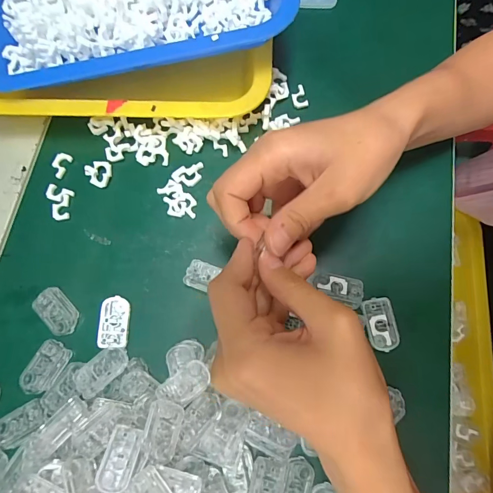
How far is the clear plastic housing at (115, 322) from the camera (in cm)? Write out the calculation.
Edges: (116, 295), (111, 348)
Physical size ≈ 3.9 cm
Apparent size = √((116 - 111)² + (348 - 295)²) = 53 px
Focal length ≈ 350 px
Depth = focal length × physical size / apparent size = 350 × 3.9 / 53 = 25.8 cm
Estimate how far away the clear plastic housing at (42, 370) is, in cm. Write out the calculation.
Edges: (62, 343), (25, 394)
Physical size ≈ 4.4 cm
Apparent size = √((62 - 25)² + (394 - 343)²) = 63 px
Depth = focal length × physical size / apparent size = 350 × 4.4 / 63 = 24.4 cm
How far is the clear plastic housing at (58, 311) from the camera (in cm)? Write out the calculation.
Edges: (41, 292), (73, 332)
Physical size ≈ 3.8 cm
Apparent size = √((73 - 41)² + (332 - 292)²) = 51 px
Depth = focal length × physical size / apparent size = 350 × 3.8 / 51 = 26.1 cm
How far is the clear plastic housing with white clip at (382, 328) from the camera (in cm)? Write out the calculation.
Edges: (373, 297), (387, 352)
Physical size ≈ 4.0 cm
Apparent size = √((387 - 373)² + (352 - 297)²) = 57 px
Depth = focal length × physical size / apparent size = 350 × 4.0 / 57 = 24.6 cm
